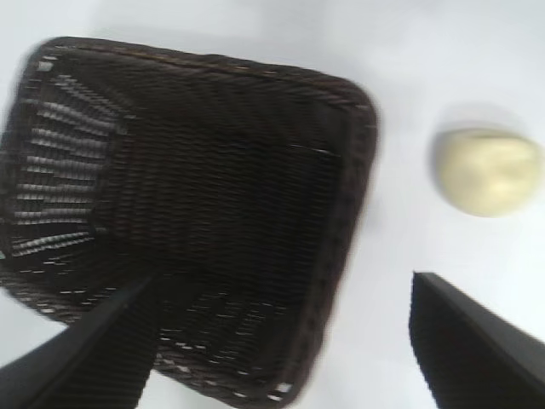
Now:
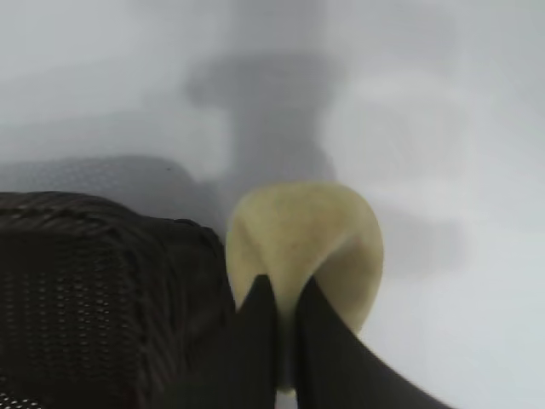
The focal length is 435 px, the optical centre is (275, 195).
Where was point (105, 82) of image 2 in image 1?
[271, 14]
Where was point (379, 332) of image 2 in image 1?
[463, 259]
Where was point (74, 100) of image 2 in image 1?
[237, 21]
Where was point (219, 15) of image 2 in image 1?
out of view
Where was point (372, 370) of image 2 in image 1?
on the gripper
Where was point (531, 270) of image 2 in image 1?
out of view
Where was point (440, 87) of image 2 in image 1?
out of view
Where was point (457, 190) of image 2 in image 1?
out of view
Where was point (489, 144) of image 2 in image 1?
out of view
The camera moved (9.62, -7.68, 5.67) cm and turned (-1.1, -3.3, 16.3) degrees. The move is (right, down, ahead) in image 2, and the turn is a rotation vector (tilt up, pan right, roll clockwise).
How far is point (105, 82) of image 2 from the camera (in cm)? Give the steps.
Match in image 1: (271, 14)
Lens distortion: small
Without the rotation = (271, 14) rotated by (1.1, 3.3, -16.3) degrees = (244, 10)
Disparity in x = 244 - 105 = 139 px
Pixels from centre = 244 - 275 = -31 px
Depth = (focal length * move right - pixels from centre * move ahead) / disparity = (435 * 9.62 - (-31) * 5.67) / 139 = (4184.7 - (-175.77)) / 139 = 4360.47 / 139 = 31.4 cm
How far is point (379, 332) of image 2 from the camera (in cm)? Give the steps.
Match in image 1: (463, 259)
Lens distortion: small
Without the rotation = (463, 259) rotated by (1.1, 3.3, -16.3) degrees = (503, 192)
Disparity in y = 192 - 332 = -140 px
Pixels from centre = 192 - 195 = -3 px
Depth = (focal length * move down - pixels from centre * move ahead) / disparity = (435 * (-7.68) - (-3) * 5.67) / (-140) = (-3340.8 - (-17.01)) / (-140) = -3323.79 / (-140) = 23.7 cm
